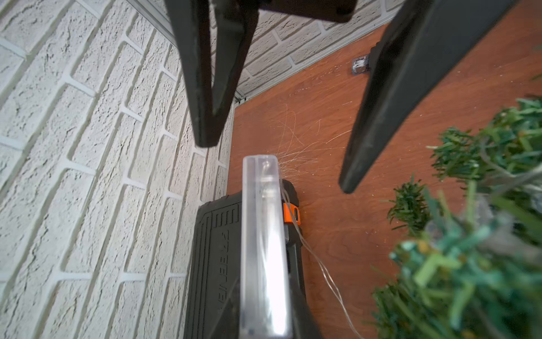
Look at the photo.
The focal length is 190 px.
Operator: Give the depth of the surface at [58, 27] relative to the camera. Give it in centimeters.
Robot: 35.1 centimeters
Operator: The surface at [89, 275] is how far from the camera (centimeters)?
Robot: 32.8 centimeters
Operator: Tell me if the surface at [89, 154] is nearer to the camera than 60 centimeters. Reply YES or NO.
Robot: YES
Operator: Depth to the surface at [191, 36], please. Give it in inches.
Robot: 2.7 inches
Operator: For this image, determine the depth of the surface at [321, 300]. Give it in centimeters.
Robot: 34.4 centimeters
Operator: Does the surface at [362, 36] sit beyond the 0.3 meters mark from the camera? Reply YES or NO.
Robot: YES
